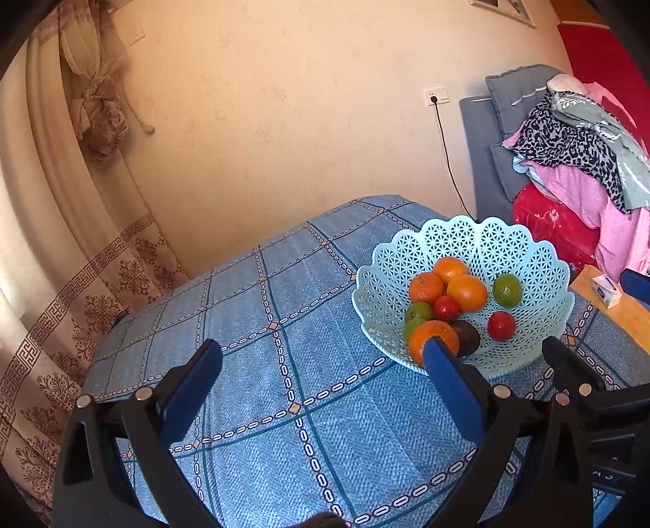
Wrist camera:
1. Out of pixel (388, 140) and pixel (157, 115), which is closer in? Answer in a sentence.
When pixel (388, 140) and pixel (157, 115) are compared by distance to the camera, the closer is pixel (157, 115).
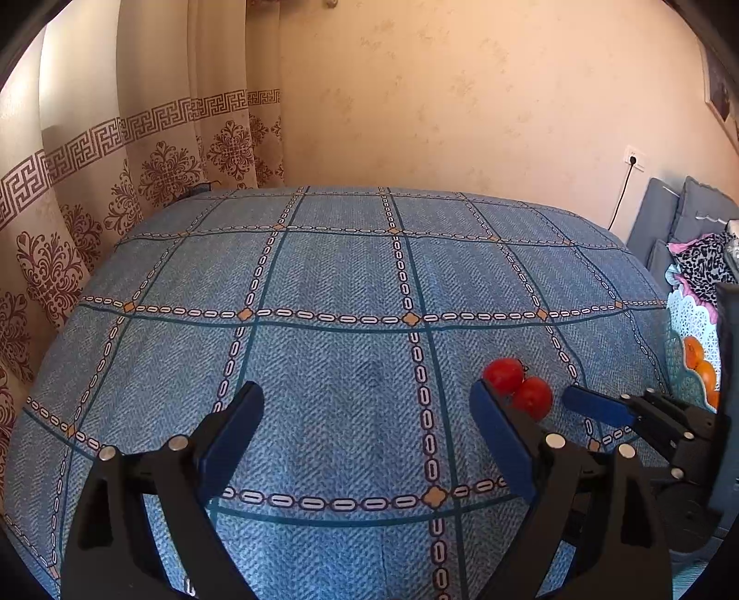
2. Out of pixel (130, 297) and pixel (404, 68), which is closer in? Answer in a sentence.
When pixel (130, 297) and pixel (404, 68) are compared by distance to the camera, the closer is pixel (130, 297).
